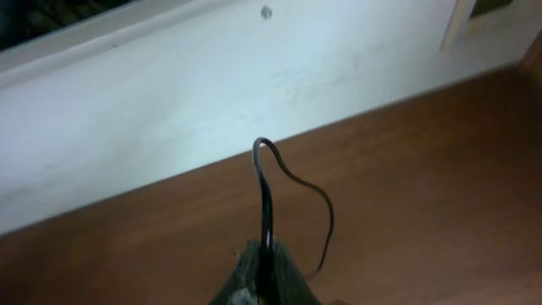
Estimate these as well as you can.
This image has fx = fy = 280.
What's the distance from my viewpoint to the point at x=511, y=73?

The camera is 66.1 cm from the point at x=511, y=73.

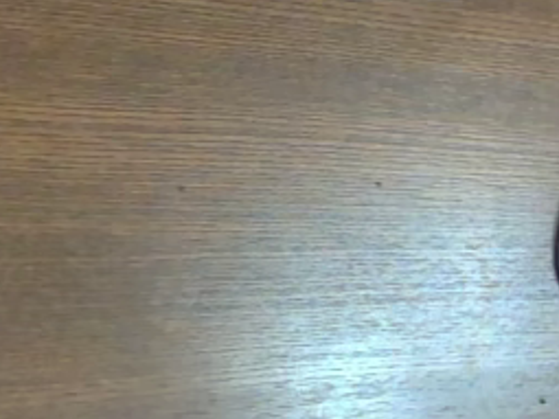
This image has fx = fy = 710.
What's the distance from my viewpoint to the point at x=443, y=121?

The camera is 28.3 cm from the point at x=443, y=121.

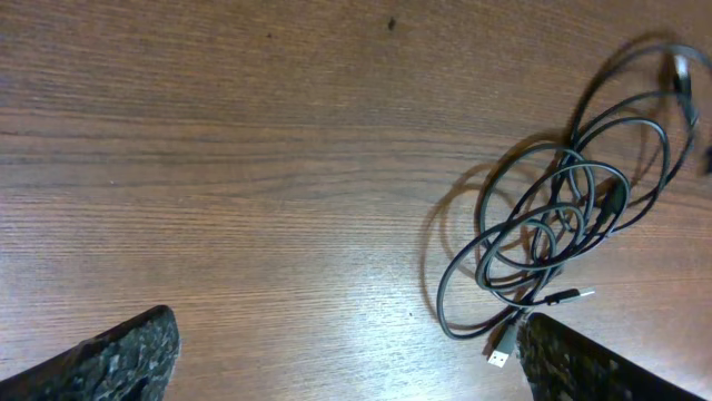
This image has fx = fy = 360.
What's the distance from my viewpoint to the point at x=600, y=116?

The camera is 23.6 cm from the point at x=600, y=116.

